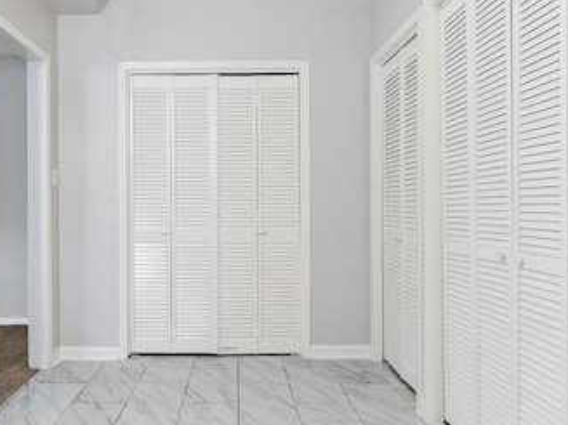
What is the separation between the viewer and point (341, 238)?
4.13m

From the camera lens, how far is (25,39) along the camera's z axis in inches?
130

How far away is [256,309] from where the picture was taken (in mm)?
4149

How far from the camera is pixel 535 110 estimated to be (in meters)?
2.00

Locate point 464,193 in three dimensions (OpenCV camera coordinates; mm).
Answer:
(790, -82, 2574)

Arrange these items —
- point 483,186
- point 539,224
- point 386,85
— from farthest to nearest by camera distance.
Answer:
point 386,85, point 483,186, point 539,224

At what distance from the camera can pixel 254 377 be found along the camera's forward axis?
3.63 m

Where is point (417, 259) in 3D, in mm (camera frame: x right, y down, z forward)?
(731, 264, 3190)

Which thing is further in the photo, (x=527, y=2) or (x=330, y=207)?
(x=330, y=207)

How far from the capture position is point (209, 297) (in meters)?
4.11

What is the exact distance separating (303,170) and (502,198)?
2052mm

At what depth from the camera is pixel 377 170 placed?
3946mm

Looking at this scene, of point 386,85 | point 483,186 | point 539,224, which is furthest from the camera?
point 386,85

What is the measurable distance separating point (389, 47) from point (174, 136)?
1604 millimetres

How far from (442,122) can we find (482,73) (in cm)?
44

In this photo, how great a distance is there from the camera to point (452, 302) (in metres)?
2.73

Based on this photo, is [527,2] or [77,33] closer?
[527,2]

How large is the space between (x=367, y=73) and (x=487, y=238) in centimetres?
211

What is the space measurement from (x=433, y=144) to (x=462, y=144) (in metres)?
0.27

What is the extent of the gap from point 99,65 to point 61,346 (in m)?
2.06

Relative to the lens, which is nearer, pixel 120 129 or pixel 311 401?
pixel 311 401

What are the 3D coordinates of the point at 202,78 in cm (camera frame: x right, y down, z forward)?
(-61, -97, 408)

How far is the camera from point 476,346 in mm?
2457
